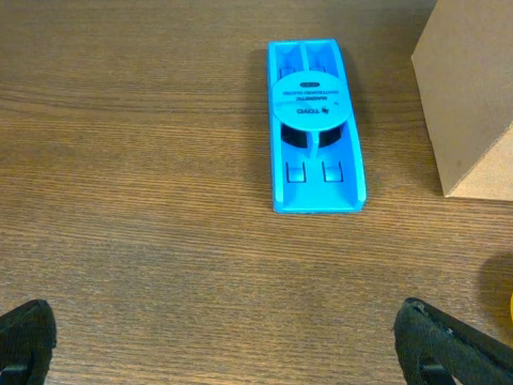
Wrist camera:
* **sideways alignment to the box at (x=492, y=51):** 13 cm right
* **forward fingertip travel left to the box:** 12 cm
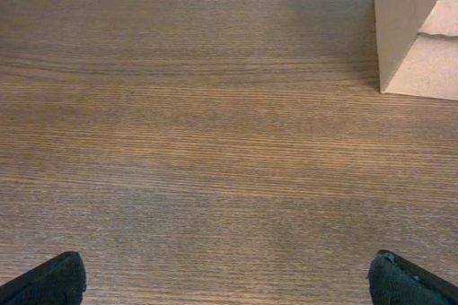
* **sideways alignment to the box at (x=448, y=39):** 14 cm right
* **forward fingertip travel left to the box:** 13 cm
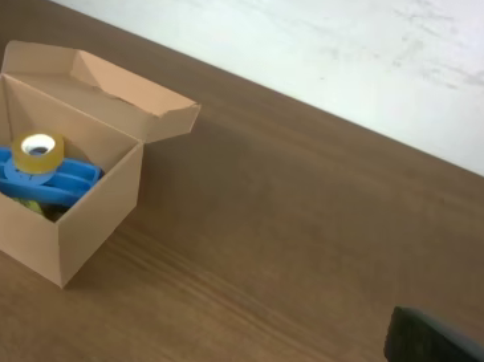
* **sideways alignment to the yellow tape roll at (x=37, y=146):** 17 cm left
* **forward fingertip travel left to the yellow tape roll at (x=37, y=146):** 37 cm
